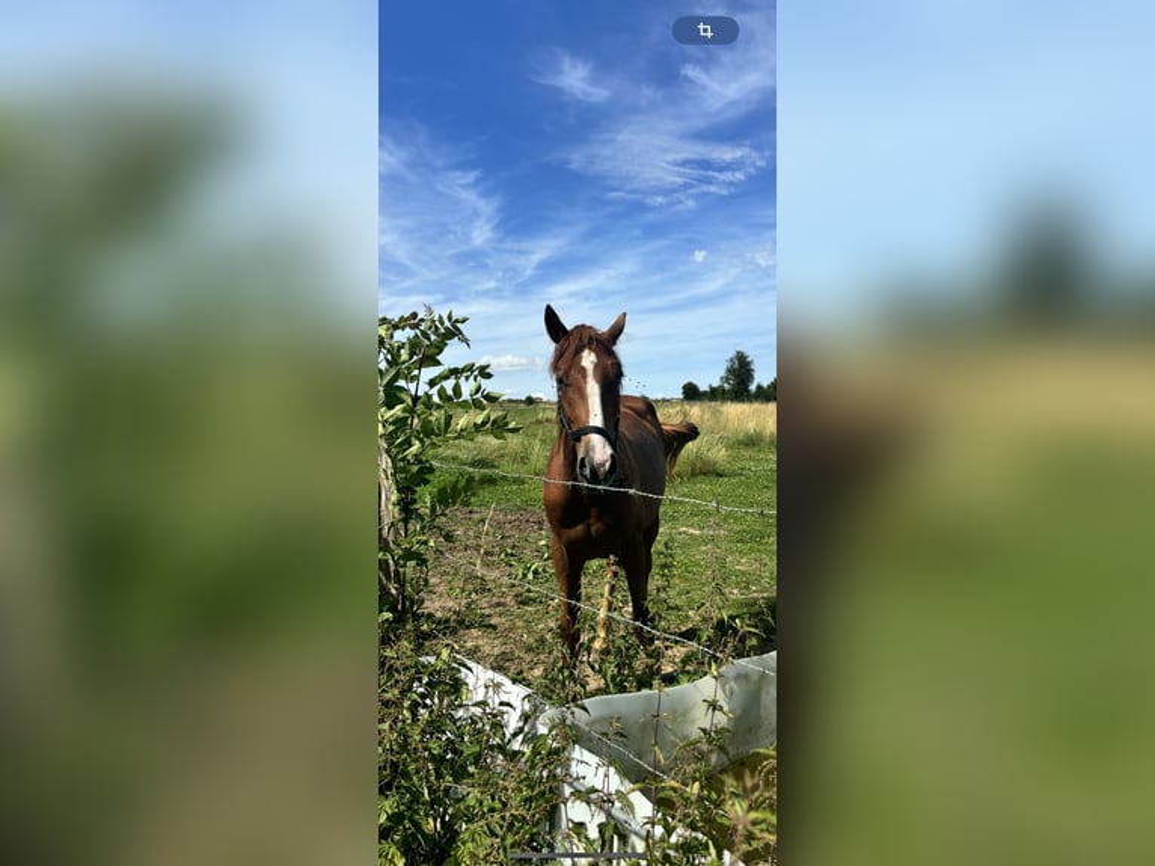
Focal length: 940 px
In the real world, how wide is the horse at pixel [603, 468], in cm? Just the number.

63.5

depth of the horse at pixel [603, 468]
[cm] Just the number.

464.8

